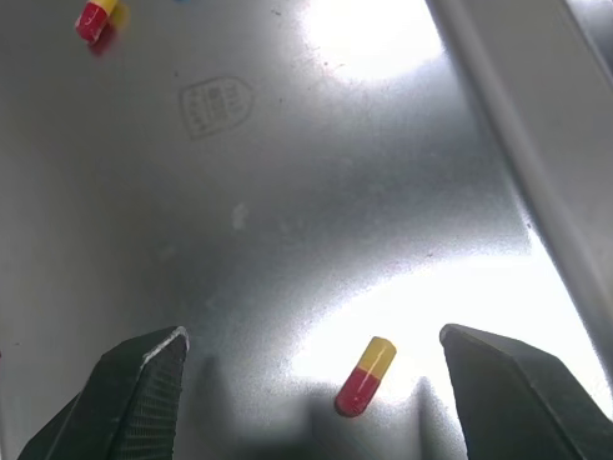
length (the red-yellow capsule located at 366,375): 0.021 metres
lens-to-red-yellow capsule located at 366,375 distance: 0.118 metres
